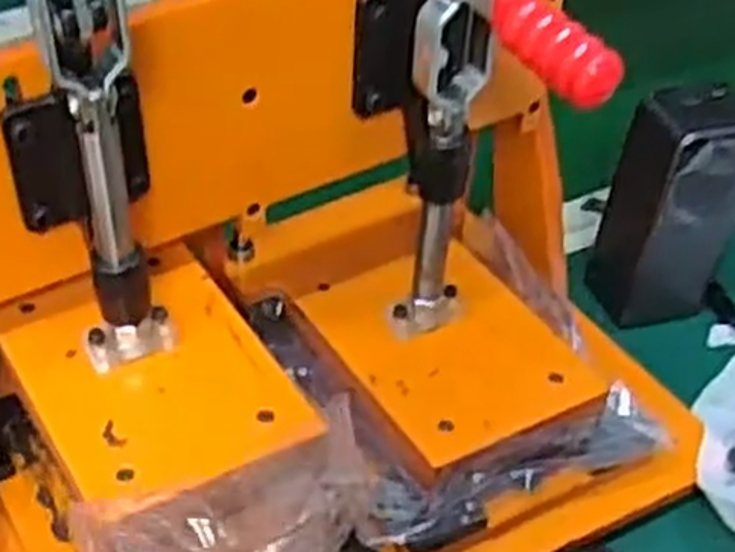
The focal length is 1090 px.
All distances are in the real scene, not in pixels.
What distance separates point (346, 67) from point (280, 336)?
160mm

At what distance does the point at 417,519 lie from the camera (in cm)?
50.3

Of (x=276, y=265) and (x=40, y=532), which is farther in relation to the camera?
(x=276, y=265)

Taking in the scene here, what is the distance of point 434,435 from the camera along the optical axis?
20.68 inches

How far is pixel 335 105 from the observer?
50.7cm

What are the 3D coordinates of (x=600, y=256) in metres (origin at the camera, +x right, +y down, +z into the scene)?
(0.134, -0.009, 0.681)

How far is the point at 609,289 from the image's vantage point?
2.211 ft

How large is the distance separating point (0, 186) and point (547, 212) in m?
0.30

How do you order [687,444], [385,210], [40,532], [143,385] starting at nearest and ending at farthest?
[143,385] < [40,532] < [687,444] < [385,210]

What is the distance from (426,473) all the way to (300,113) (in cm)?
17.5

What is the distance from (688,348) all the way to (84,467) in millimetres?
385

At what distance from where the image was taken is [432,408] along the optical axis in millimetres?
536

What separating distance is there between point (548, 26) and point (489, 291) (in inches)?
7.78

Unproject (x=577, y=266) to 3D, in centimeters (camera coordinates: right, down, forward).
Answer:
(12.7, -0.3, 71.0)

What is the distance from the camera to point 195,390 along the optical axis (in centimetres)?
45.8

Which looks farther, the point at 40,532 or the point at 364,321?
the point at 364,321

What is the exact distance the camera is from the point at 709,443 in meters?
0.59

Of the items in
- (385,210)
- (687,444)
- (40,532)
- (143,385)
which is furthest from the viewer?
(385,210)

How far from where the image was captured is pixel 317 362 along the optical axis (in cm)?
57.9

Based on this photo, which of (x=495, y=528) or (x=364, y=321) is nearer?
(x=495, y=528)

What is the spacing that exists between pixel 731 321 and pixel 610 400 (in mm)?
150

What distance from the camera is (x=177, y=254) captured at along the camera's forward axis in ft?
1.71

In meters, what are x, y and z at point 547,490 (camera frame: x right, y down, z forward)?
(0.086, 0.104, 0.538)
